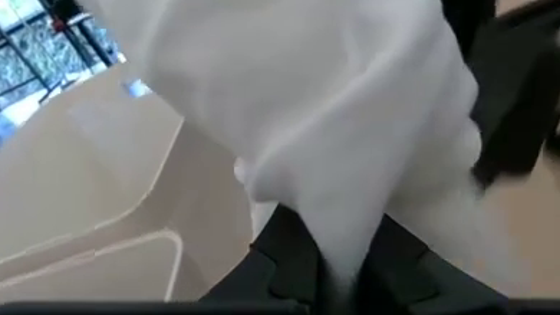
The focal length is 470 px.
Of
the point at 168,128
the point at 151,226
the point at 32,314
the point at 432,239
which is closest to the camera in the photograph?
the point at 32,314

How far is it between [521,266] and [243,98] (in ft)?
1.210

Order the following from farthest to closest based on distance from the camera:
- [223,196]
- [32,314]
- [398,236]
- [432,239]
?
[223,196], [432,239], [398,236], [32,314]

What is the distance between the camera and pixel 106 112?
0.635 meters

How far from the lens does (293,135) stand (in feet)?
0.281

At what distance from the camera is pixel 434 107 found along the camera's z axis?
9.6cm

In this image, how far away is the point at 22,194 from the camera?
0.529 m

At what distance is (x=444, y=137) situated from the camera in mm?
102

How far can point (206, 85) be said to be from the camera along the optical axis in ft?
0.296

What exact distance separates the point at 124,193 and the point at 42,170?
140mm

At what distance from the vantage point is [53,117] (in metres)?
0.614

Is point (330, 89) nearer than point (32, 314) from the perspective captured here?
No

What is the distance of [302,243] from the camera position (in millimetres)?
77

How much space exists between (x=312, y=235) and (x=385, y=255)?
0.044ft

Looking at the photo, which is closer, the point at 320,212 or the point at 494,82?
the point at 320,212

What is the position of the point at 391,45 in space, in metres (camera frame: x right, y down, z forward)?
(0.021, -0.022, 0.088)

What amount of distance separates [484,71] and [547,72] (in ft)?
0.069

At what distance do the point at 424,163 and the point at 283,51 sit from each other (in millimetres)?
40

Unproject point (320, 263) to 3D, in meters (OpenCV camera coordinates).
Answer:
(0.007, 0.017, 0.077)

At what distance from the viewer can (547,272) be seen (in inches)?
14.45

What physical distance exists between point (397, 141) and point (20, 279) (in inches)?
10.77

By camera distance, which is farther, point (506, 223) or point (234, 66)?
point (506, 223)

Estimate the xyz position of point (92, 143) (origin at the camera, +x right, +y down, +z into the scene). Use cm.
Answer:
(-26.5, -2.1, 65.7)
